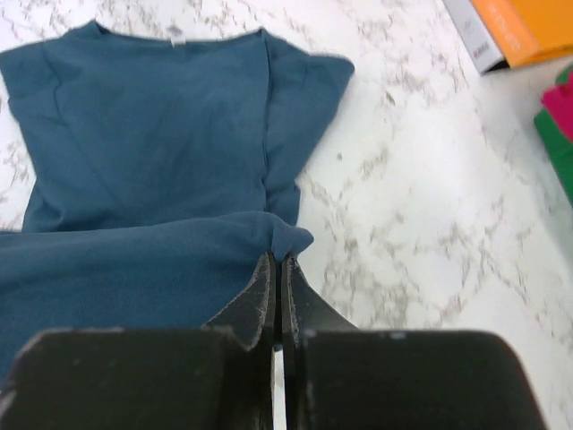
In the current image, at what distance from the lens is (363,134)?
1.072ft

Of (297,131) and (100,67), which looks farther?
(100,67)

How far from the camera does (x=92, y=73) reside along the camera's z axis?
321 mm

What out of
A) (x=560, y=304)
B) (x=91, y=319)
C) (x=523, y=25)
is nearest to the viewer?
(x=91, y=319)

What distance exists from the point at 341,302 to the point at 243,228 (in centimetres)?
16.0

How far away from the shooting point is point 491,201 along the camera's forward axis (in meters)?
0.31

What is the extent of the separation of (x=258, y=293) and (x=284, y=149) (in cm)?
20.5

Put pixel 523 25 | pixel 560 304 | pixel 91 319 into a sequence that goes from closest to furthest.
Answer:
pixel 91 319 → pixel 560 304 → pixel 523 25

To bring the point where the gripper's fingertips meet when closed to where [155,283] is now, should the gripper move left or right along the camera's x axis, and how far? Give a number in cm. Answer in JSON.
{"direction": "left", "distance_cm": 5.5}

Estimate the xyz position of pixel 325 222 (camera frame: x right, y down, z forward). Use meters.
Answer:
(0.035, 0.006, 0.304)

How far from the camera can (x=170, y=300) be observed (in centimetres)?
15.3

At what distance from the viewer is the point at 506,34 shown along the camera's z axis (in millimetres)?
324

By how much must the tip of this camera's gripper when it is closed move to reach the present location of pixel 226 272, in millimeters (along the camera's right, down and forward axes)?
(-24, 4, 4)

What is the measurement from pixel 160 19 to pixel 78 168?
185mm

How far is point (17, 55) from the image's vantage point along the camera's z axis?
32.7 cm

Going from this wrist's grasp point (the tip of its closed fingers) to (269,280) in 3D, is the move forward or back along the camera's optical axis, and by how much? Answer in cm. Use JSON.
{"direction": "back", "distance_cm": 3.7}

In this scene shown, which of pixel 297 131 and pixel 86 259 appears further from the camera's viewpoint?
pixel 297 131

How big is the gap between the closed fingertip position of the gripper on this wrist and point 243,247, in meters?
0.02

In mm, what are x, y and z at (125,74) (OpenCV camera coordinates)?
(-147, -130, 321)

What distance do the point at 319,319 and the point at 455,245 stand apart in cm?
25.6

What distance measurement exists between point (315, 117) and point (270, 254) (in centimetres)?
19.1

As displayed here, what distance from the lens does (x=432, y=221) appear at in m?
0.30

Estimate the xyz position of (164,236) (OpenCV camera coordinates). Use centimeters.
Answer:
(-5.3, 0.9, 15.5)

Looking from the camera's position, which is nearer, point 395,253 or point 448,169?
point 395,253

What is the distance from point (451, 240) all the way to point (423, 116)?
0.398 feet

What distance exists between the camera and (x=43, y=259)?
157 millimetres

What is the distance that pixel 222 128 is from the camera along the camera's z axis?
0.30 meters
